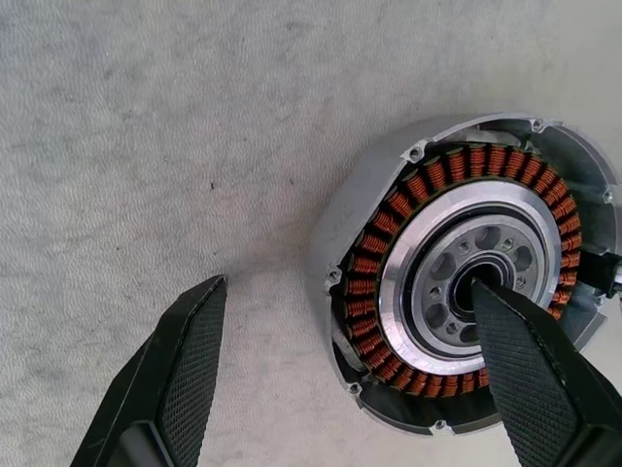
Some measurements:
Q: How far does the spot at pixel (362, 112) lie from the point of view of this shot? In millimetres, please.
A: 114mm
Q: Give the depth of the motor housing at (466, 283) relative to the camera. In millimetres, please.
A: 105mm
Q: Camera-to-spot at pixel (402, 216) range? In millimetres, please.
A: 98mm
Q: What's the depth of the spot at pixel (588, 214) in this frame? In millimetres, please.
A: 119mm
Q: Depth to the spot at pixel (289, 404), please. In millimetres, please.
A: 131mm
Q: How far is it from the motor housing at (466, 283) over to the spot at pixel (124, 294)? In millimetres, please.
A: 93mm
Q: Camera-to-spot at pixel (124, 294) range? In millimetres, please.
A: 103mm
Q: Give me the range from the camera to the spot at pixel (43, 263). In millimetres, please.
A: 95mm
